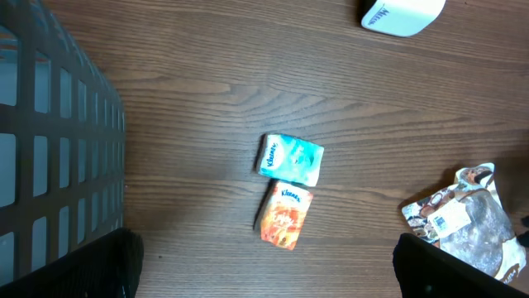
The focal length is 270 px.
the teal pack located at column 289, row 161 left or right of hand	Right.
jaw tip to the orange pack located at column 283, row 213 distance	9.4 inches.
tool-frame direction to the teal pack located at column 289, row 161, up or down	Down.
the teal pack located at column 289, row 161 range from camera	12.9 inches.
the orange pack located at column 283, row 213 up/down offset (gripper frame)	5.6 inches down.
